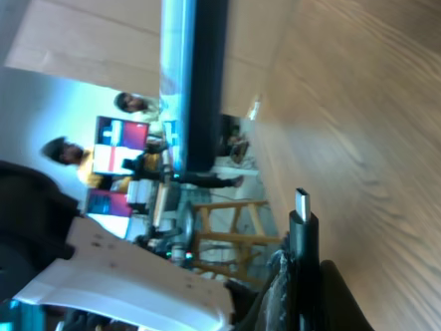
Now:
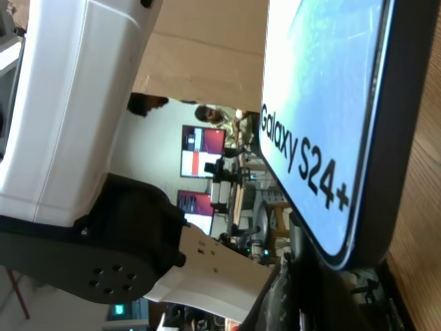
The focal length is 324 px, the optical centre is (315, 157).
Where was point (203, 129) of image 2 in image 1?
[123, 121]
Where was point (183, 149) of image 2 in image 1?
[97, 142]
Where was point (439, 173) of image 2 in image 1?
[359, 173]
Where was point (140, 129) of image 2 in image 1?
[44, 115]
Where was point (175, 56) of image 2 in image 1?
[85, 33]
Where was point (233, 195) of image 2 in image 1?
[154, 195]
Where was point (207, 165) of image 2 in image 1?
[125, 161]
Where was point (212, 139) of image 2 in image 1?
[133, 133]
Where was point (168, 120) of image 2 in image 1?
[80, 108]
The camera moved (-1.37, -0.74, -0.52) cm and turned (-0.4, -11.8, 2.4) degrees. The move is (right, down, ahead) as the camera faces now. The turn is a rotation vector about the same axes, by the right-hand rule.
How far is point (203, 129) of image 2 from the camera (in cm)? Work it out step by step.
Match in image 1: (123, 121)
Lens distortion: small
Without the rotation = (123, 121) rotated by (0.4, 11.8, -2.4) degrees = (203, 128)
Disparity in y = 128 - 129 = -1 px, too small to triangulate
Depth by eye ≈ 318.6 cm
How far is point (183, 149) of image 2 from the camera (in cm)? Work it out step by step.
Match in image 1: (97, 142)
Lens distortion: small
Without the rotation = (97, 142) rotated by (0.4, 11.8, -2.4) degrees = (183, 148)
Disparity in y = 148 - 149 = -1 px, too small to triangulate
Depth by eye ≈ 319.9 cm
